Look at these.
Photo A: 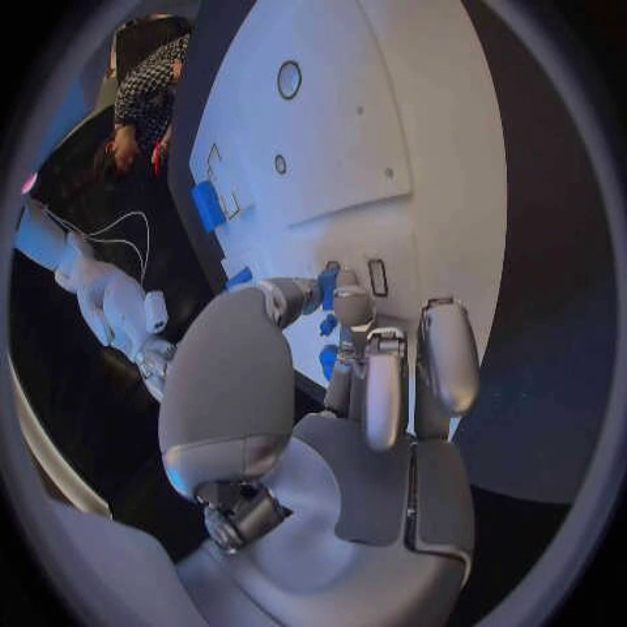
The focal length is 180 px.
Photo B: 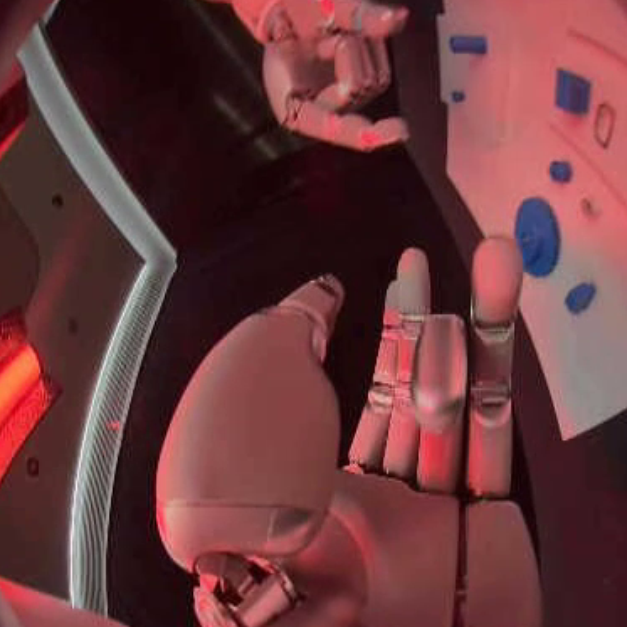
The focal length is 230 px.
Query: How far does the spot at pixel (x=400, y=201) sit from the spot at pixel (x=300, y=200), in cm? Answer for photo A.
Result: ~7.5 cm
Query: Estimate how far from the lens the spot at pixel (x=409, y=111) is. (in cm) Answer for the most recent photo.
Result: ~38.1 cm
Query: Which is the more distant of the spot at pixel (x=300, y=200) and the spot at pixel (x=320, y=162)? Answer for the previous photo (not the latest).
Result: the spot at pixel (x=300, y=200)
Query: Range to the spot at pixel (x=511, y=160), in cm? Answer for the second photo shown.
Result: ~14.8 cm
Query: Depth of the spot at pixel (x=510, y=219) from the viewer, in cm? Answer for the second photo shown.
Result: ~17.5 cm
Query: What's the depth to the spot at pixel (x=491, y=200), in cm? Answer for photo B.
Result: ~20.3 cm
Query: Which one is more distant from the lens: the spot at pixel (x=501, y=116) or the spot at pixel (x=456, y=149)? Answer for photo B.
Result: the spot at pixel (x=456, y=149)
